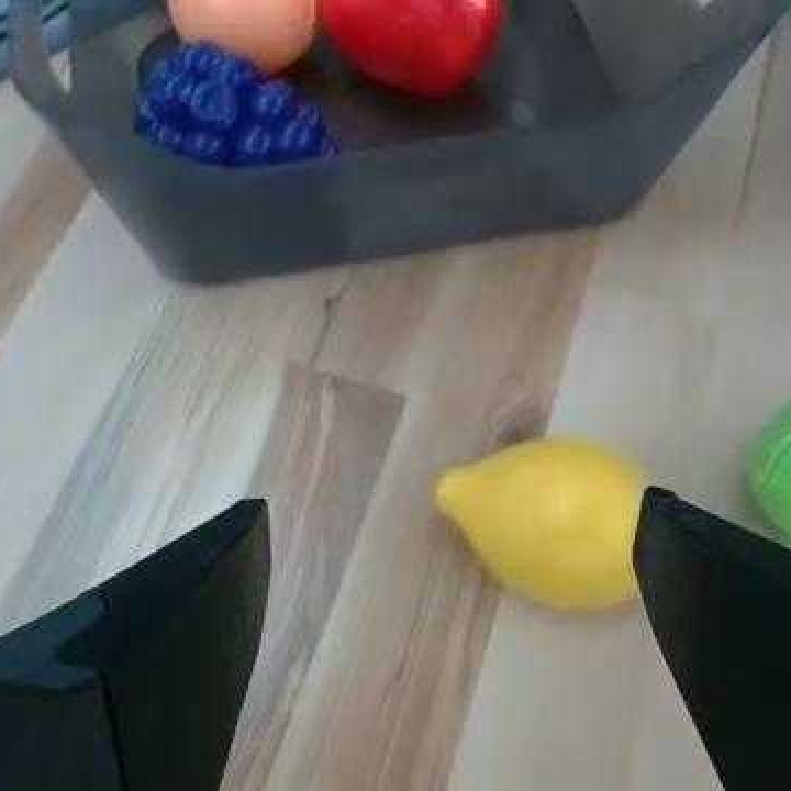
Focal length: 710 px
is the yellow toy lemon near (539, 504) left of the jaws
No.
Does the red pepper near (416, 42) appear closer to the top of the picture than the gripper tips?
Yes.
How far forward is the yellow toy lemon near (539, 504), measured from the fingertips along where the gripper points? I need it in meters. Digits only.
0.057
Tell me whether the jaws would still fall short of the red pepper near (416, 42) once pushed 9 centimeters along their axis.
Yes.
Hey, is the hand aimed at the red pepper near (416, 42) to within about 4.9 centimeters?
No.
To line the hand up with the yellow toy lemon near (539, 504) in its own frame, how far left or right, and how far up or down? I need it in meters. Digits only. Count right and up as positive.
[0.028, -0.026]
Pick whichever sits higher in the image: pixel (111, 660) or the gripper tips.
The gripper tips.
